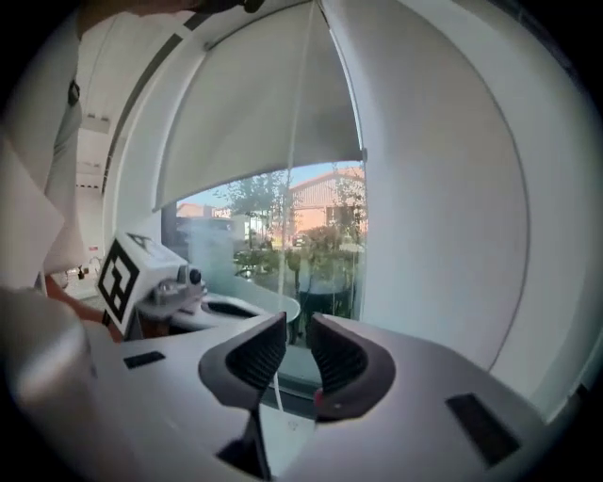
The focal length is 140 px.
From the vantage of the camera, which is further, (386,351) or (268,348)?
(268,348)

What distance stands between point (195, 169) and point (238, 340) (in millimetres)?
460

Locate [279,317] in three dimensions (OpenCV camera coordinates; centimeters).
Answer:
(-1.6, 5.3, 9.3)

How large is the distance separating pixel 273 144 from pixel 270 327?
0.319m

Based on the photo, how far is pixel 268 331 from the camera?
0.261 ft

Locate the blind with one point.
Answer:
(253, 123)

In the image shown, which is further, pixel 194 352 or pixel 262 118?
pixel 262 118

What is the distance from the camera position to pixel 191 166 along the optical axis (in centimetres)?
32.9

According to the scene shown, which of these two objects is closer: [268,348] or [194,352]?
[194,352]

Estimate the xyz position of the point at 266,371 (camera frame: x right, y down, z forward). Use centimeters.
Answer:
(-2.4, 8.7, 7.5)

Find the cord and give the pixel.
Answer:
(292, 141)

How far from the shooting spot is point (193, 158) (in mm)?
325

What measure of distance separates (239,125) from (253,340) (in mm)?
420

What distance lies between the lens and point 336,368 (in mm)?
67

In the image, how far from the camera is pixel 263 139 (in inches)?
10.40

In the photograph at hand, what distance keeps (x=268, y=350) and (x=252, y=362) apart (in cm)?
1.7

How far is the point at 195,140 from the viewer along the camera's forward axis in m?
0.320

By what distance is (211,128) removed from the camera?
11.84 inches

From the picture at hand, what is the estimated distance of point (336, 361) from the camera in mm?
67
